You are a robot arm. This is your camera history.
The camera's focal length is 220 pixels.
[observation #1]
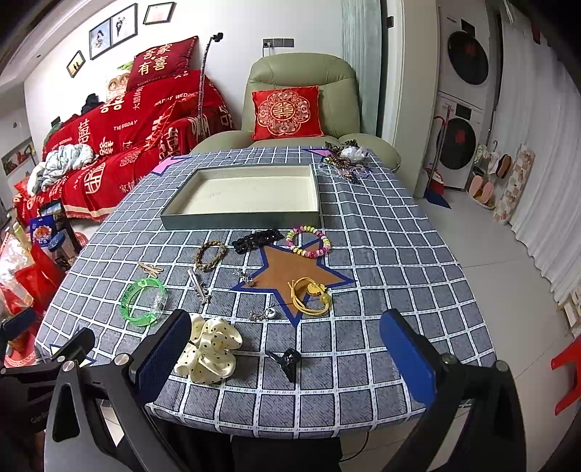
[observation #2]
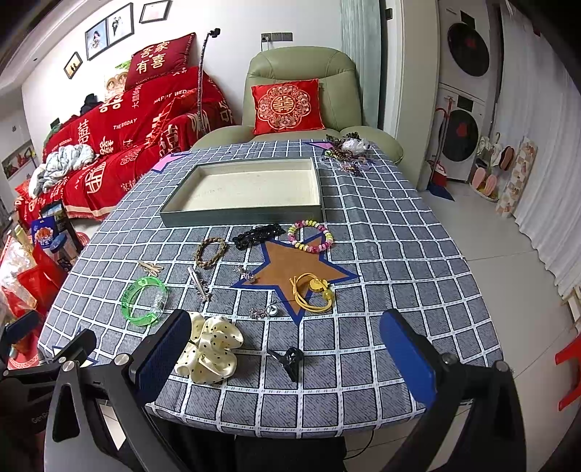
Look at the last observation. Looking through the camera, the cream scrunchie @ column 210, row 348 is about 0.18 metres away.
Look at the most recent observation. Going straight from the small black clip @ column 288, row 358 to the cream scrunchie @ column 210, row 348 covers 0.08 metres.
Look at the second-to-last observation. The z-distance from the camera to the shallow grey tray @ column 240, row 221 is 0.37 metres.
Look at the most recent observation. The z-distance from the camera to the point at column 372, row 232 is 0.35 metres.
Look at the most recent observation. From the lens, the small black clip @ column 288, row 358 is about 0.20 metres away.
